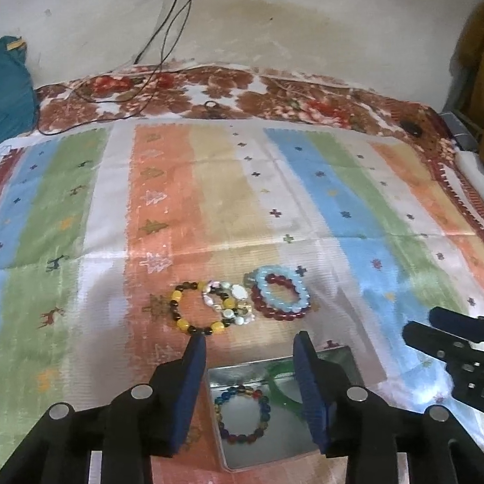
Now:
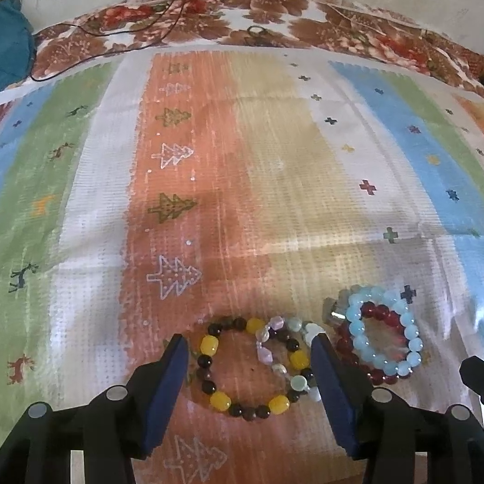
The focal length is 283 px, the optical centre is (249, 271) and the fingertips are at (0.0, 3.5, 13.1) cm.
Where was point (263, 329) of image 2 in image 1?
[207, 287]
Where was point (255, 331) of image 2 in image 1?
[203, 289]
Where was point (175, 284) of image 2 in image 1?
[157, 266]
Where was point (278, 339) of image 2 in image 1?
[216, 293]
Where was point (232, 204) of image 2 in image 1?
[190, 225]
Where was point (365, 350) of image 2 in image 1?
[268, 297]
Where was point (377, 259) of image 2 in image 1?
[278, 252]
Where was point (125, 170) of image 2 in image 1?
[123, 205]
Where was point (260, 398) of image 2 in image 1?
[206, 323]
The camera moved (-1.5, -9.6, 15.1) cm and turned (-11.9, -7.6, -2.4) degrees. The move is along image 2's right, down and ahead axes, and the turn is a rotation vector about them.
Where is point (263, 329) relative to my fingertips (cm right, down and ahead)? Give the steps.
Match in image 1: (207, 287)
Lens distortion: small
With the camera's turn undone = (207, 287) rotated by (11.9, 7.6, 2.4) degrees = (245, 227)
Shift in y = 227 - 329 = -102 px
Pixels from centre = 227 - 271 = -44 px
Depth = (focal length * move down - pixels from centre * move ahead) / shift = (283 * (-9.6) - (-44) * 15.1) / (-102) = (-2716.8 - (-664.4)) / (-102) = -2052.4 / (-102) = 20.1 cm
Right of the camera = (x - centre x) * depth / focal length = (263 - 249) * 20.1 / 283 = 1.0 cm
Down from the camera = (y - centre y) * depth / focal length = (329 - 271) * 20.1 / 283 = 4.1 cm
From the fingertips = (right, down, depth) - fingertips = (1.0, 4.1, 20.1) - (0.0, 3.5, 13.1) = (1.0, 0.6, 7.0) cm
Between the fingers? no
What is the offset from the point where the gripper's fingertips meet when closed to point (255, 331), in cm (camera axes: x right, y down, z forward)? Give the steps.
Match in image 1: (203, 289)
Lens distortion: small
With the camera's turn undone = (203, 289) rotated by (11.9, 7.6, 2.4) degrees = (241, 229)
Shift in y = 229 - 331 = -102 px
Pixels from centre = 229 - 271 = -42 px
Depth = (focal length * move down - pixels from centre * move ahead) / shift = (283 * (-9.6) - (-42) * 15.1) / (-102) = (-2716.8 - (-634.2)) / (-102) = -2082.6 / (-102) = 20.4 cm
Right of the camera = (x - centre x) * depth / focal length = (255 - 249) * 20.4 / 283 = 0.4 cm
Down from the camera = (y - centre y) * depth / focal length = (331 - 271) * 20.4 / 283 = 4.3 cm
From the fingertips = (right, down, depth) - fingertips = (0.4, 4.3, 20.4) - (0.0, 3.5, 13.1) = (0.4, 0.8, 7.3) cm
Between the fingers? no
